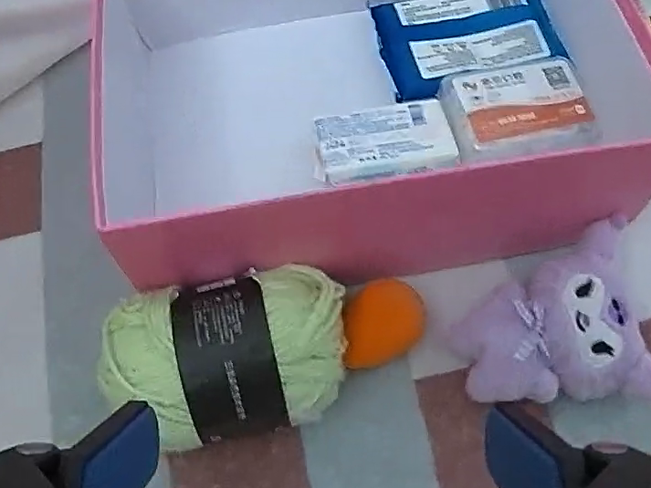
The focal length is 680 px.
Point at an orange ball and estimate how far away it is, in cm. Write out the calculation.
Position in the image: (382, 323)
Edge pixels: (383, 279), (386, 364)
Span in pixels = √((386 - 383)² + (364 - 279)²) = 85 px
Physical span ≈ 4.3 cm
Distance = focal length · physical span / span in pixels = 680 · 4.3 / 85 = 34.4 cm
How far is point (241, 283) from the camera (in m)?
0.312
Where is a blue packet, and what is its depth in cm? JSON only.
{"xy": [467, 43], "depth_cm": 42.3}
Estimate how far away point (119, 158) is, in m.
0.329
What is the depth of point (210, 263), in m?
0.315
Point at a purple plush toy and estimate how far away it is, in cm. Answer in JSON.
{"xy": [558, 337], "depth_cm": 32.4}
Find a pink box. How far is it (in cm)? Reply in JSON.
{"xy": [382, 220], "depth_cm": 30.8}
